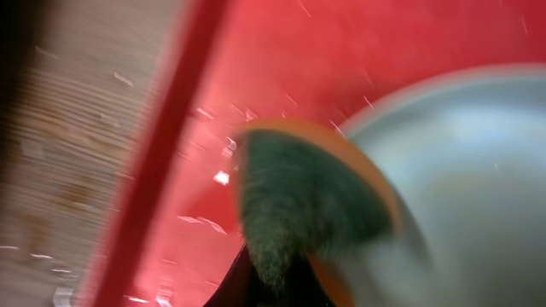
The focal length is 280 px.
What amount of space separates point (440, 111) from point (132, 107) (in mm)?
144

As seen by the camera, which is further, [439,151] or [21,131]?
[21,131]

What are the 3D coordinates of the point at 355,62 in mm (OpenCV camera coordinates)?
(36, -41, 123)

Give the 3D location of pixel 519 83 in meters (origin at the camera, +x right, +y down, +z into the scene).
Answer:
(0.101, -0.029, 0.112)

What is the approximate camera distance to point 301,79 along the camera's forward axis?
0.13 m

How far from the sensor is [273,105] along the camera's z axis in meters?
0.13

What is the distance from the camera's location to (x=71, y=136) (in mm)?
145

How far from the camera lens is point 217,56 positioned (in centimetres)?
13.3

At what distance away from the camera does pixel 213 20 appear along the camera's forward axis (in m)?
0.13

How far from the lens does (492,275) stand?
0.11 metres

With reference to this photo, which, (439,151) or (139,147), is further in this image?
(139,147)

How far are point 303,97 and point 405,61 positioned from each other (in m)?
0.05

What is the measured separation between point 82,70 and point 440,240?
192mm

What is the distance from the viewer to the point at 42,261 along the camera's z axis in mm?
142

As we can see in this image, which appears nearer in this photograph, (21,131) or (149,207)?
(149,207)

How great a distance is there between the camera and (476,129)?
112 millimetres

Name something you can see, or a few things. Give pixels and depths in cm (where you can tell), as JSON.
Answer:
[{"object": "tray", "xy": [281, 59], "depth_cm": 12.8}, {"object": "green-and-orange scrub sponge", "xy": [298, 205]}]

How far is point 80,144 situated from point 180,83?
6.4cm
